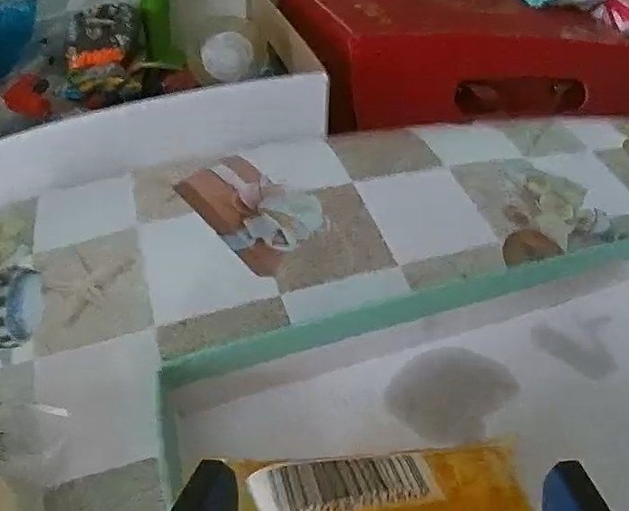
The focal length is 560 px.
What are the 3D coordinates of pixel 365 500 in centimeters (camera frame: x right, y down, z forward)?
(1.3, 6.4, 13.7)

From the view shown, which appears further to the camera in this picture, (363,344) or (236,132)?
(236,132)

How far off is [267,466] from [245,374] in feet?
0.213

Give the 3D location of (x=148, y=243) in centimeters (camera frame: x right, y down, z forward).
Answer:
(-8.7, -0.8, 28.4)

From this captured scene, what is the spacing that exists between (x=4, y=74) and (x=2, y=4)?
0.075 m

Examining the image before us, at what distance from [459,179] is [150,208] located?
7.11 inches

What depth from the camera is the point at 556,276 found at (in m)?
0.246

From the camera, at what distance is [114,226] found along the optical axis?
29.2 centimetres

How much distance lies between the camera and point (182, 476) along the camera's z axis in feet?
0.617

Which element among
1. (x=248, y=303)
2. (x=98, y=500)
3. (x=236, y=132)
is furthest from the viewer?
(x=236, y=132)

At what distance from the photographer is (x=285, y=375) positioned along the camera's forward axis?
220 mm

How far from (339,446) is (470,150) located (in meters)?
0.227

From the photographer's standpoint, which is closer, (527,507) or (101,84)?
(527,507)

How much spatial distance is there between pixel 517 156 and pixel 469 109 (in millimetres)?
127

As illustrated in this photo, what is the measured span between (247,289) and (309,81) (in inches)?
6.68

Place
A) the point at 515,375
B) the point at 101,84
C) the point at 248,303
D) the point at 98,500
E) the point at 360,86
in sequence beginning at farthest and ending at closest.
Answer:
the point at 101,84 → the point at 360,86 → the point at 248,303 → the point at 515,375 → the point at 98,500

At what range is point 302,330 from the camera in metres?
0.213

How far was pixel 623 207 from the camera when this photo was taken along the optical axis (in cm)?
32.0

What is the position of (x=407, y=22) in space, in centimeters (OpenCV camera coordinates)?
(7.5, -20.5, 45.1)

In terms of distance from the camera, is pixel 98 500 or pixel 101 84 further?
pixel 101 84

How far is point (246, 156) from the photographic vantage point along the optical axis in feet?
1.118

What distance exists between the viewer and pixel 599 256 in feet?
0.819

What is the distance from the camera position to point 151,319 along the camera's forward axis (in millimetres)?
252
